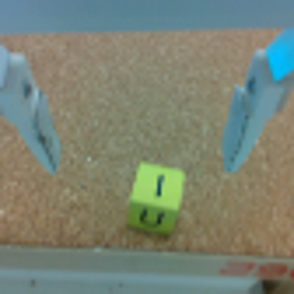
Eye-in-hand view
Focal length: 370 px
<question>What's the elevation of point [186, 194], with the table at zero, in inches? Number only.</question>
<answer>0.0</answer>
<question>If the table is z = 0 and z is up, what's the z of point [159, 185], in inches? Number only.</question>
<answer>1.4</answer>
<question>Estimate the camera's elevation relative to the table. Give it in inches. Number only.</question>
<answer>9.6</answer>
